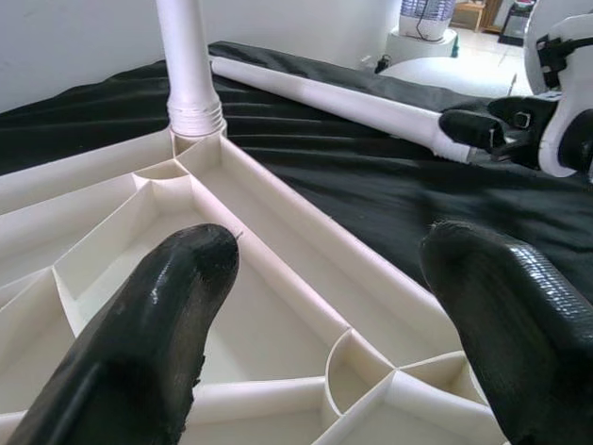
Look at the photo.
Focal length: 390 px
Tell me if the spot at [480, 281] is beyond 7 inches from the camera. No.
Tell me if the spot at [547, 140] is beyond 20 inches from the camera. No.
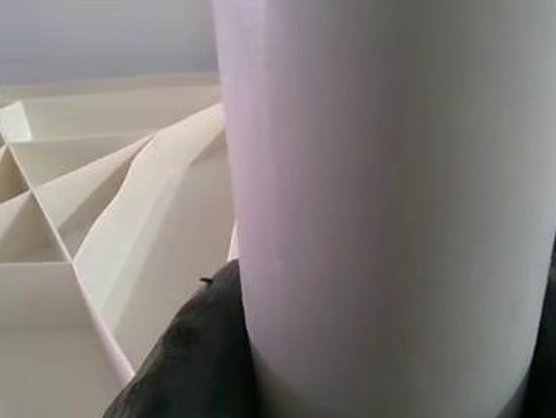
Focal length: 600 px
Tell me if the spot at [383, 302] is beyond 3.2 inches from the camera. No.
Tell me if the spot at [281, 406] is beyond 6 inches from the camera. No.
